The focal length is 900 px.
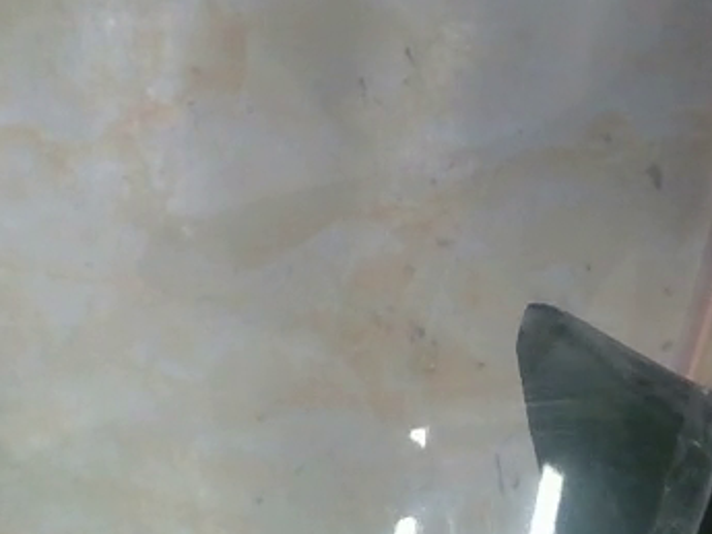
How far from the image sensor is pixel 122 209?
0.678 feet

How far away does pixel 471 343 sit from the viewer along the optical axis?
197 mm

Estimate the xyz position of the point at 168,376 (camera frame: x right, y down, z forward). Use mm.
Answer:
(-48, 28, 227)

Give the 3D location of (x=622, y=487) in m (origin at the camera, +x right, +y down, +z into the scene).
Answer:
(0.032, 0.026, 0.113)

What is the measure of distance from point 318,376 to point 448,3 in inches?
3.66

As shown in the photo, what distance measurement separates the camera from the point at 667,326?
7.20 inches

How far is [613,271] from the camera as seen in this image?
0.18 metres

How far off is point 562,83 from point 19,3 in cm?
11.7

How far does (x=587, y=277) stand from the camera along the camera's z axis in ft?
0.60

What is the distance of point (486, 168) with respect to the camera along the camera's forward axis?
177 millimetres

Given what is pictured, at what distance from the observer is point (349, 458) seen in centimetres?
22.2

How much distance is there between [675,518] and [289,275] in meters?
0.12

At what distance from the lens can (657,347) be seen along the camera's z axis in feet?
0.61

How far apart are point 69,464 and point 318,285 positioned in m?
0.10

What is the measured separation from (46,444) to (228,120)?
0.12 m

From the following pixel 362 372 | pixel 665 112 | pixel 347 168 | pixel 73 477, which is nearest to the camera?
pixel 665 112

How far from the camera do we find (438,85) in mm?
172

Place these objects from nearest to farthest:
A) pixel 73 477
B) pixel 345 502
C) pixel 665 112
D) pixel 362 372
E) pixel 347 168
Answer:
pixel 665 112
pixel 347 168
pixel 362 372
pixel 345 502
pixel 73 477

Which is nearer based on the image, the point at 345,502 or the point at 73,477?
the point at 345,502

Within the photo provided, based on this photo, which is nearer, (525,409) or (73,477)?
(525,409)

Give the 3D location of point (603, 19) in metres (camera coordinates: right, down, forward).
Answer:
(0.043, -0.044, 0.158)

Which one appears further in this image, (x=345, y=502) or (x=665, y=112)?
(x=345, y=502)

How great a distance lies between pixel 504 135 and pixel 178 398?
0.11 m
